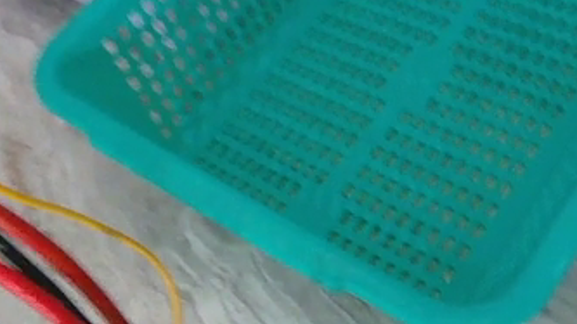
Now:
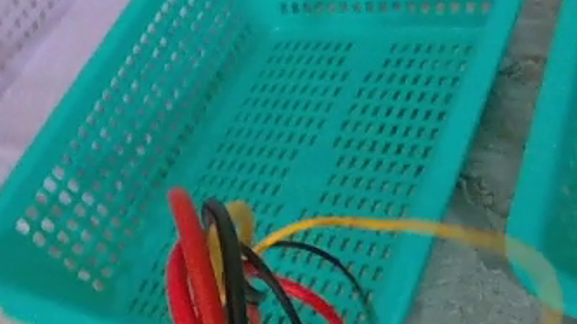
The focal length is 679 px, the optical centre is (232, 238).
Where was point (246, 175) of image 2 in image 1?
[350, 57]
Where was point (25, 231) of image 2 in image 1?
[111, 52]
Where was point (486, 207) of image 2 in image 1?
out of view
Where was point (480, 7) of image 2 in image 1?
out of view
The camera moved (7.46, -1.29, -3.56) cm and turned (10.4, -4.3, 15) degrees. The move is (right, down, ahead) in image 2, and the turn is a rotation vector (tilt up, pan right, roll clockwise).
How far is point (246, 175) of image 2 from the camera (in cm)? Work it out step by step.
Match in image 1: (350, 57)
Lens distortion: small
Corrected for the turn = (350, 57) rotated by (-10.4, 4.3, -15) degrees = (363, 151)
Shift in x = 363 - 246 = 117 px
Pixels from centre = 363 - 232 = 131 px
Depth = (focal length × move right - pixels from centre × move ahead) / shift = (679 × 7.46 - 131 × (-3.56)) / 117 = (5065.34 - (-466.36)) / 117 = 5531.7 / 117 = 47.3 cm
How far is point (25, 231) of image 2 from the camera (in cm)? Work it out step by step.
Match in image 1: (111, 52)
Lens distortion: small
Corrected for the turn = (111, 52) rotated by (-10.4, 4.3, -15) degrees = (139, 209)
Shift in x = 139 - 25 = 114 px
Pixels from centre = 139 - 232 = -93 px
Depth = (focal length × move right - pixels from centre × move ahead) / shift = (679 × 7.46 - (-93) × (-3.56)) / 114 = (5065.34 - 331.08) / 114 = 4734.26 / 114 = 41.5 cm
